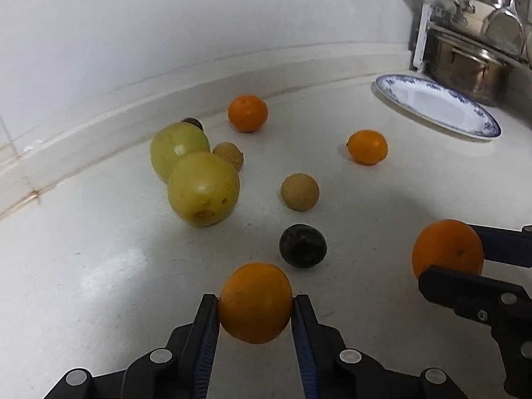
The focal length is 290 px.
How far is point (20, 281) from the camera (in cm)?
16.3
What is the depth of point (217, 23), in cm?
25.3
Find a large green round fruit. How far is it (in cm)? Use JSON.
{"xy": [176, 140], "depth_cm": 19.6}
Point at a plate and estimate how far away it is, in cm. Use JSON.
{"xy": [426, 98], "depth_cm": 36.6}
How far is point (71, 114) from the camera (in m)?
0.223
